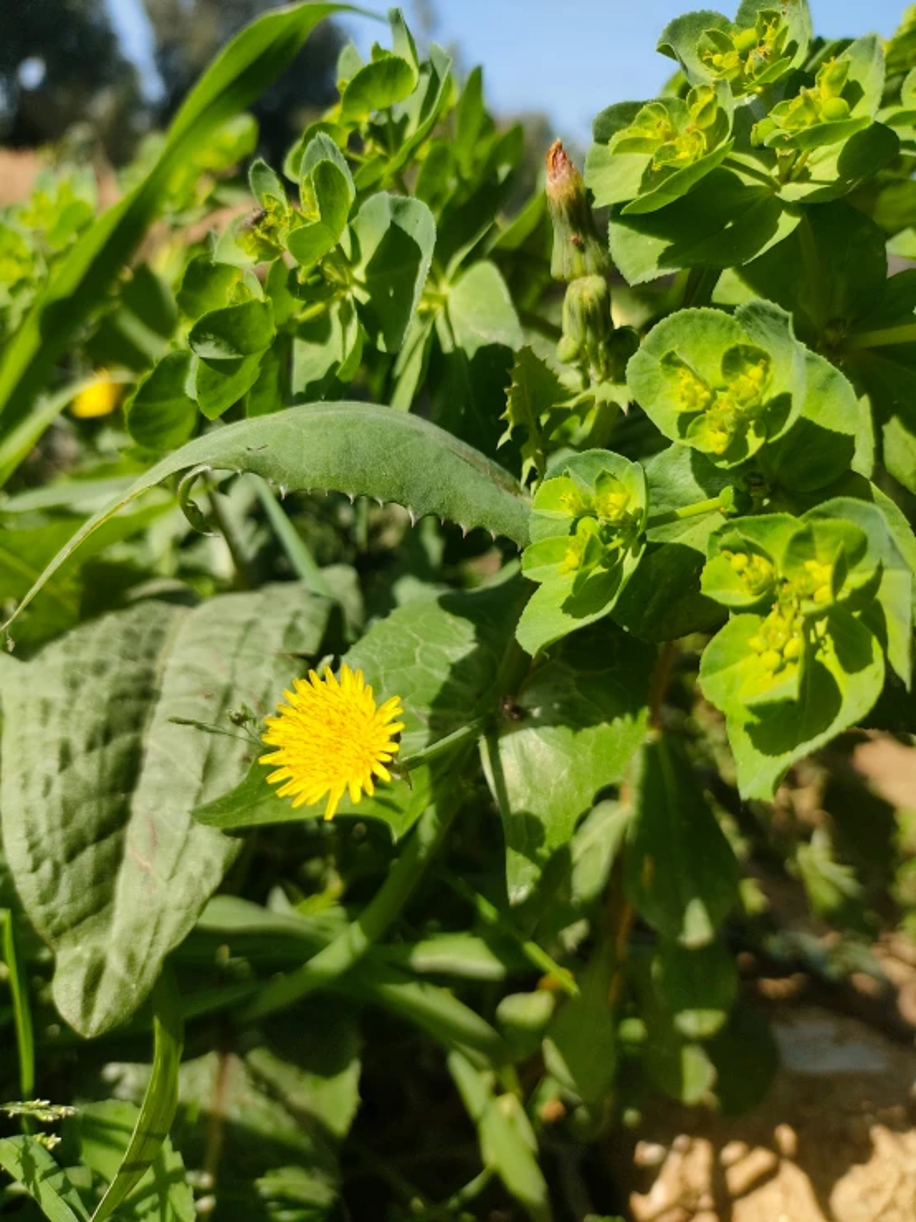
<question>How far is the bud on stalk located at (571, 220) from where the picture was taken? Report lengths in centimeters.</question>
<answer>25.2 centimeters</answer>
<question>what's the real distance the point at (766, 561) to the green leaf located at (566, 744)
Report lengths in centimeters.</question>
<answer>5.4 centimeters</answer>
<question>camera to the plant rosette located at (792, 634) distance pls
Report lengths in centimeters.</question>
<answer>21.2 centimeters</answer>
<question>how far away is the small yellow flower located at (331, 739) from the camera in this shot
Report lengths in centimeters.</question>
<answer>23.3 centimeters</answer>
